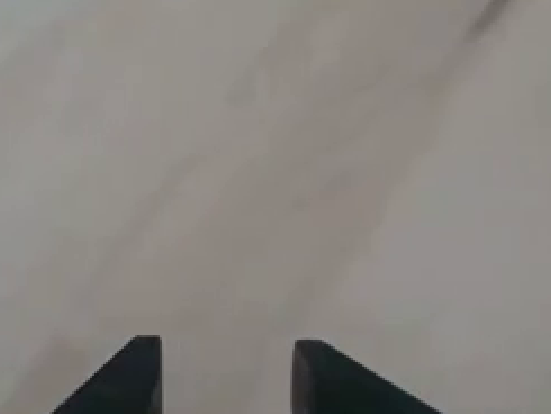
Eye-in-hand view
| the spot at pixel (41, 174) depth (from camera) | 0.18 m. |
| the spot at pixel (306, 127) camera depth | 0.18 m. |
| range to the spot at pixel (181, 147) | 0.18 m. |
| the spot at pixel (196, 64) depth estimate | 0.19 m. |
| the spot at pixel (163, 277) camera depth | 0.17 m. |
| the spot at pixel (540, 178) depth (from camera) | 0.17 m. |
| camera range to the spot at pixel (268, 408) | 0.15 m. |
